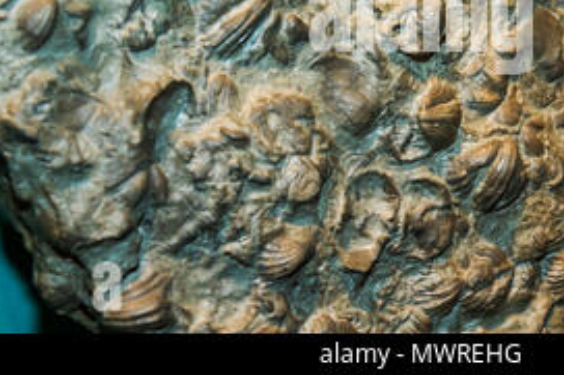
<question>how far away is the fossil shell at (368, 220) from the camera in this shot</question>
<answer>About 68.1 cm.</answer>
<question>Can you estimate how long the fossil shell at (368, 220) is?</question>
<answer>About 4.8 cm.</answer>
